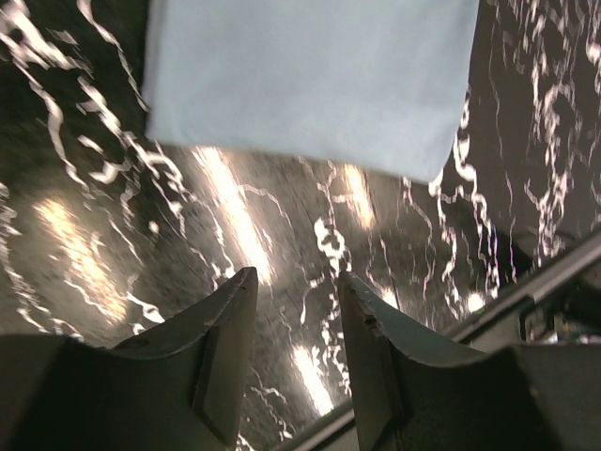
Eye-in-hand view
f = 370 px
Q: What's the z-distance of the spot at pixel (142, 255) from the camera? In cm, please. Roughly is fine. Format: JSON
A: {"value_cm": 27}
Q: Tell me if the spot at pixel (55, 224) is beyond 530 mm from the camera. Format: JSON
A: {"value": false}
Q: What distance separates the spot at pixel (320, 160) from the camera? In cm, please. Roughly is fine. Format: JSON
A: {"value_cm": 31}
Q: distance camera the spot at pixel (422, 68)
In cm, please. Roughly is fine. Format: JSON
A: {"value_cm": 29}
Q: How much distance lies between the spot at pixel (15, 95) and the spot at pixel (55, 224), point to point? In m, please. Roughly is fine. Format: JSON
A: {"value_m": 0.08}
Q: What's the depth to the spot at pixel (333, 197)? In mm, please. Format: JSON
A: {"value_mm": 323}
